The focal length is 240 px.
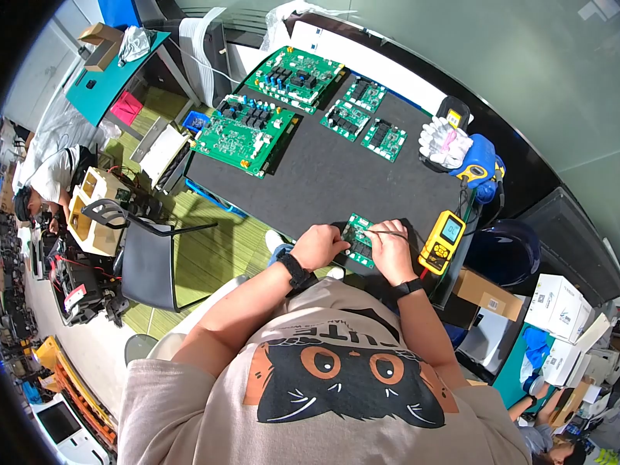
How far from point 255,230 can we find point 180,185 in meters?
0.52

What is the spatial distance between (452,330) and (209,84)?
1.91 m

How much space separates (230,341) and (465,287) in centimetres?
61.6

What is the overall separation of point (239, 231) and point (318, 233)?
1033 mm

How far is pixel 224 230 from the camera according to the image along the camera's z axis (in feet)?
4.47

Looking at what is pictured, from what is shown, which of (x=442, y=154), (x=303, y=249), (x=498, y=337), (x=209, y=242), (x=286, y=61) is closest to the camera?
(x=303, y=249)

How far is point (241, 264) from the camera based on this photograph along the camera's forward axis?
135.0 centimetres

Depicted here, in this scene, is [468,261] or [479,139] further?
[468,261]

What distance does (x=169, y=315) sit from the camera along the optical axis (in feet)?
4.29

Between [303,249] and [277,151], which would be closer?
[303,249]

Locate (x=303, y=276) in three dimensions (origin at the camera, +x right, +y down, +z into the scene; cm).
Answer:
(-1.1, 7.1, 38.0)

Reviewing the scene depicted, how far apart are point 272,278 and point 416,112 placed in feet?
1.77

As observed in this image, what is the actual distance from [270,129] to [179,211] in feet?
3.76

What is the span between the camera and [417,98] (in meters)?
0.79

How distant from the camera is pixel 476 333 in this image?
94.7 centimetres

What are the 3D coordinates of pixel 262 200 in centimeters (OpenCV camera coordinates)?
(-10.5, -6.9, 51.5)

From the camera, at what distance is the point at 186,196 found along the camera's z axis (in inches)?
54.08

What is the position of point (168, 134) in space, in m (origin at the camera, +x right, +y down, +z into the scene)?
(-0.746, -0.496, 0.990)

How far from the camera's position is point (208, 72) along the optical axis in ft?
3.57

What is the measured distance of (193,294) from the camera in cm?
133.8

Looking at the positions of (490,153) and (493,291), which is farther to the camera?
(493,291)

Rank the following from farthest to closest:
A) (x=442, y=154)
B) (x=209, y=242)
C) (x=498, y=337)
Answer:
1. (x=209, y=242)
2. (x=498, y=337)
3. (x=442, y=154)

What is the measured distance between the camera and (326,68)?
49.9 cm
